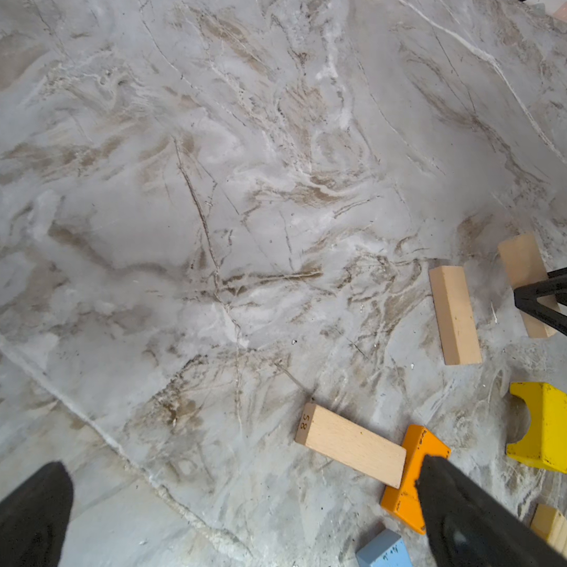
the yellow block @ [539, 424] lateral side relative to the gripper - Right.
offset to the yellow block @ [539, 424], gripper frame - Right: 22.9 cm, down: 12.9 cm, forward: 13.7 cm.
